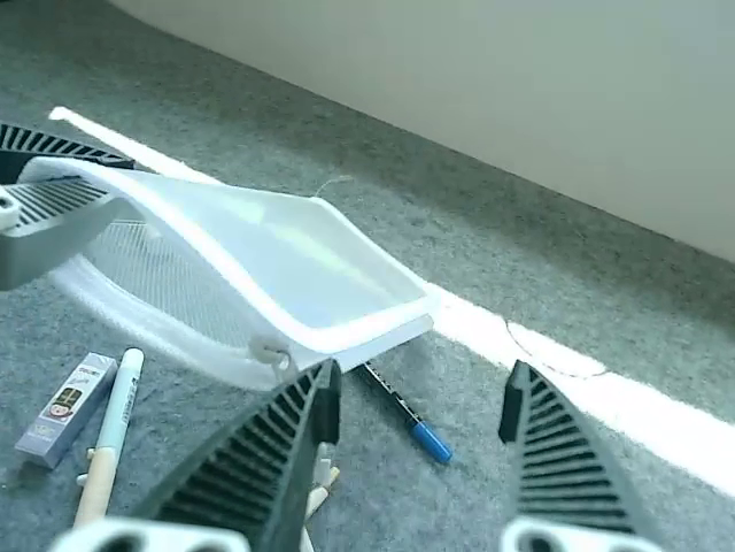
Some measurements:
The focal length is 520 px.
Report the depth value at the spot at pixel 416,396. A rough figure will do. -> about 32 centimetres
Report the depth value at the spot at pixel 418,443. A rough figure will do. -> about 30 centimetres
Report the depth value at the spot at pixel 296,460. A rough figure will do. -> about 10 centimetres
Report the depth value at the spot at pixel 116,445. A rough figure will do. -> about 26 centimetres
